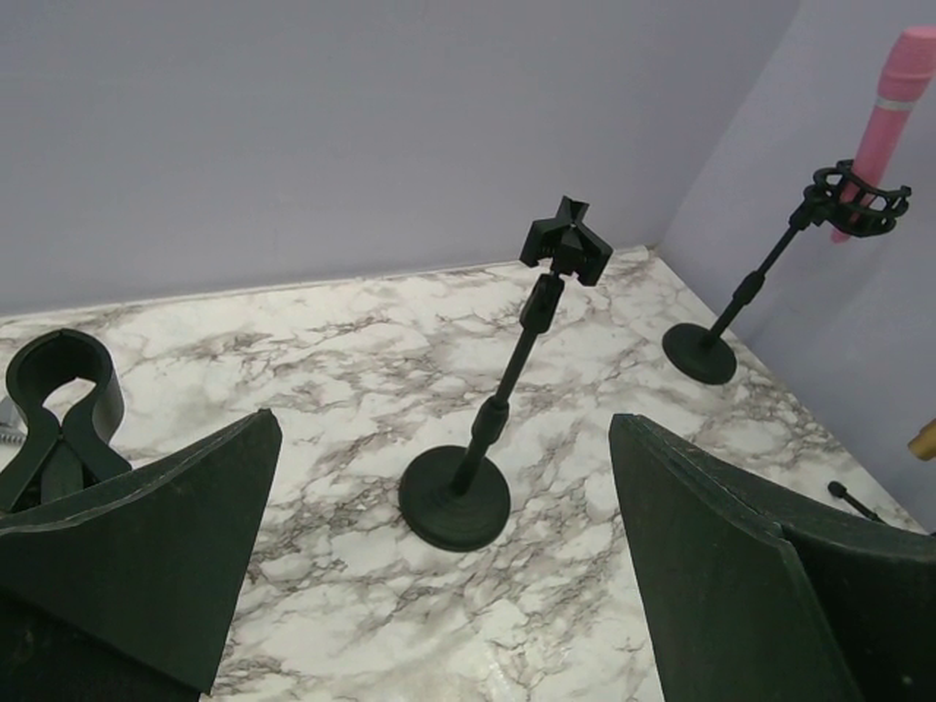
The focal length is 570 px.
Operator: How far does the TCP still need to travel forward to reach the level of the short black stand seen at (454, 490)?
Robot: 169 mm
